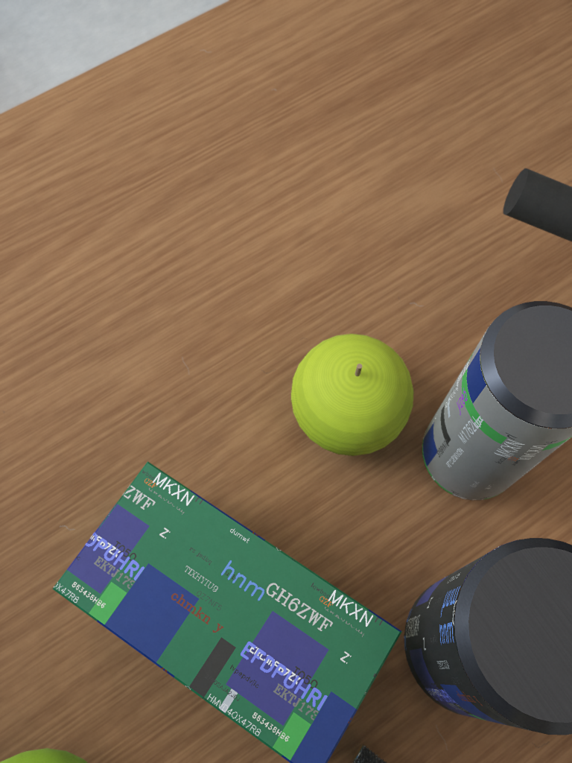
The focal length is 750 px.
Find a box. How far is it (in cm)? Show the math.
Pixel: (230, 616)
Edge pixels: (96, 529), (359, 706)
Apparent size = √((359 − 96)² + (706 − 529)²) = 317 px
Physical size ≈ 13.0 cm
Distance = focal length × physical size ÷ apparent size = 750 × 13.0 ÷ 317 = 30.8 cm
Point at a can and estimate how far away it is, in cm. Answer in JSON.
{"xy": [505, 404], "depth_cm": 28.2}
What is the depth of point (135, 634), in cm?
30.7
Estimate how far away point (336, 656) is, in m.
0.305
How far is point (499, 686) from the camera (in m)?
0.255
